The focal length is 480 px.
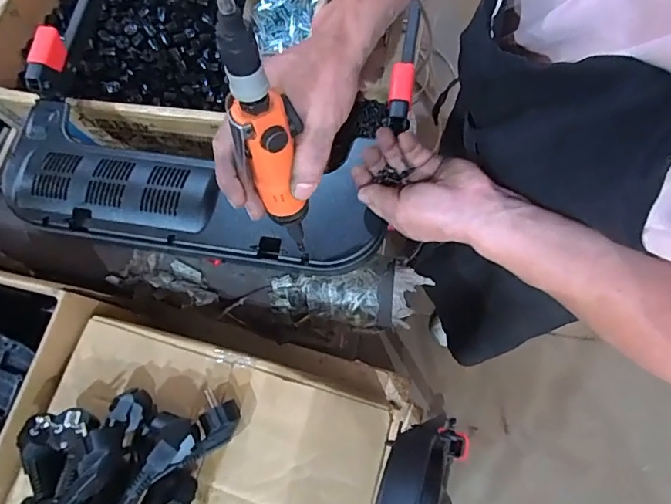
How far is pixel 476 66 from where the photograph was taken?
0.41 meters

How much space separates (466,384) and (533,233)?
102.3 centimetres

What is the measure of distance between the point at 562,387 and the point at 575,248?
1086 mm

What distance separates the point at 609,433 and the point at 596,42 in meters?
1.32

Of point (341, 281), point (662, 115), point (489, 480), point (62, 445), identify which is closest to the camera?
point (662, 115)

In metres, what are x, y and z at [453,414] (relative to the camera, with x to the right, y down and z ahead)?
(0.325, 0.447, 1.324)

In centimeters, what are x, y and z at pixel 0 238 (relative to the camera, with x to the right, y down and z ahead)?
(-43.6, -1.9, 63.6)

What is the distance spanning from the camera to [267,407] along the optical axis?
485 mm

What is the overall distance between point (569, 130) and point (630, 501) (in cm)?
133.0

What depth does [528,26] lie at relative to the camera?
0.34m

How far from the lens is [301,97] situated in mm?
359

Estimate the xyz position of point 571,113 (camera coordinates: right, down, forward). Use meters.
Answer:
(0.158, -0.093, 0.315)

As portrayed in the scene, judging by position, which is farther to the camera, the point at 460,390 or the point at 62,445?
the point at 460,390

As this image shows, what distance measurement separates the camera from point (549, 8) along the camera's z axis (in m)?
0.32

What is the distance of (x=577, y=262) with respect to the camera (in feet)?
1.32

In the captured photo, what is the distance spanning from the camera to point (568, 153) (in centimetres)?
34.1

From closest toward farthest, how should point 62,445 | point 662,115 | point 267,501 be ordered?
point 662,115 → point 62,445 → point 267,501

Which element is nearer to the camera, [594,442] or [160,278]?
[160,278]

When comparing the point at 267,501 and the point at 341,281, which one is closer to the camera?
the point at 267,501

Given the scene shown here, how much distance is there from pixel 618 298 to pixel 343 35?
30.5 cm

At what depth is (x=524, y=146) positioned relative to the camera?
1.291 feet

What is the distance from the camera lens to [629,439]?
1.28 meters

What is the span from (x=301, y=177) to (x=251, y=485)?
30.6 cm
